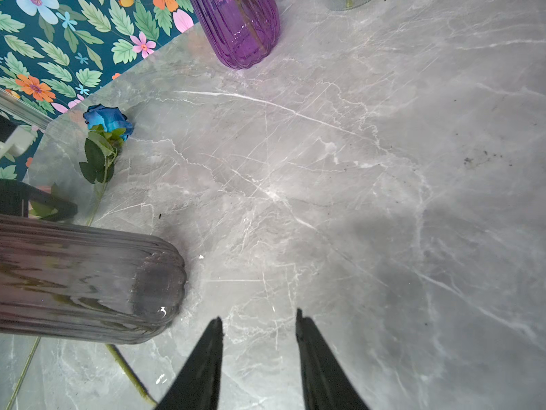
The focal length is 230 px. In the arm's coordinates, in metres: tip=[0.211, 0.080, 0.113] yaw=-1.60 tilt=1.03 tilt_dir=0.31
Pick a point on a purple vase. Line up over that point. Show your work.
Purple vase: at (240, 23)
Going straight down, the gripper lands at: (322, 326)
Gap right in the picture: about -0.051 m
Gap up in the picture: about 0.335 m
Picture right, in the arm's axes = (cos(yaw), sin(yaw)) = (cos(-1.60), sin(-1.60)) = (-0.029, -1.000)
Picture up, in the arm's axes = (-sin(yaw), cos(yaw)) = (1.000, -0.029)
Move = gap right * picture right + gap up * picture up = -0.051 * (-0.029, -1.000) + 0.335 * (1.000, -0.029) = (0.336, 0.041) m
Goal = tip + move = (0.211, 0.080) + (0.336, 0.041) = (0.547, 0.121) m
Length of the move = sqrt(0.336^2 + 0.041^2) = 0.338 m
Lined up to begin with (within 0.02 m)? 0.338 >= 0.02, so no
